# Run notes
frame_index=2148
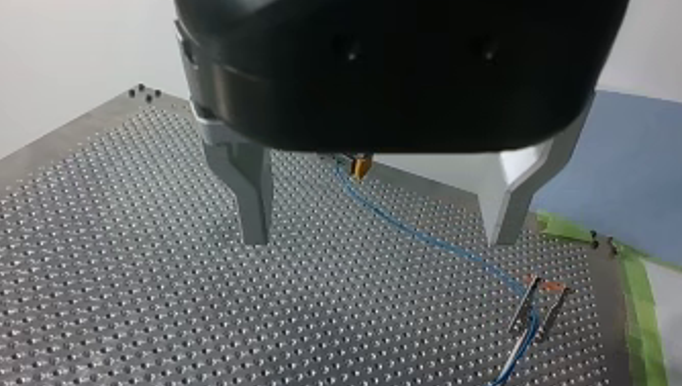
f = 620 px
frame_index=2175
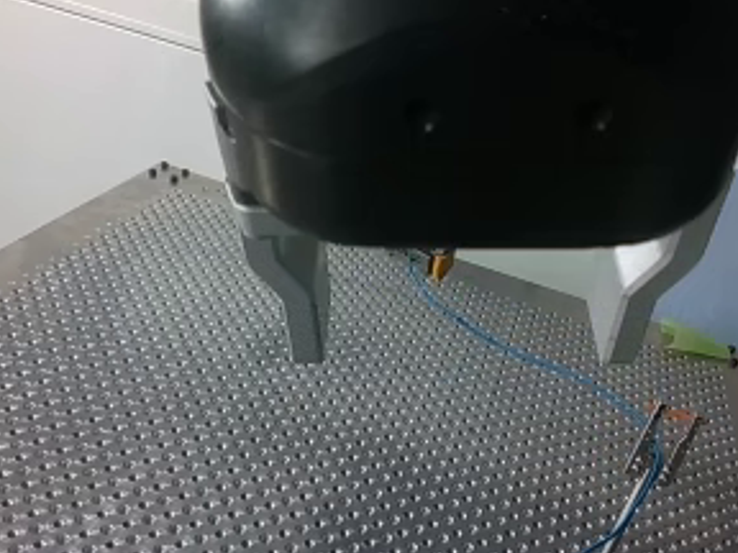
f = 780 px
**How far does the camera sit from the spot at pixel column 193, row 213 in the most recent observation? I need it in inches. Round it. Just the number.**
38

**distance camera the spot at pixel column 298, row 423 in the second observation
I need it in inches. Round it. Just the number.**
26

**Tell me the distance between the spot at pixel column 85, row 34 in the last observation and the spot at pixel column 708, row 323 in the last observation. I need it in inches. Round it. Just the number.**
49

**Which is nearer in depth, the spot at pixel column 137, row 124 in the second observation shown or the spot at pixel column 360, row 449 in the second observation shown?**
spot at pixel column 360, row 449 in the second observation shown

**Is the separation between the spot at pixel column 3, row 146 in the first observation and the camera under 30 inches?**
no

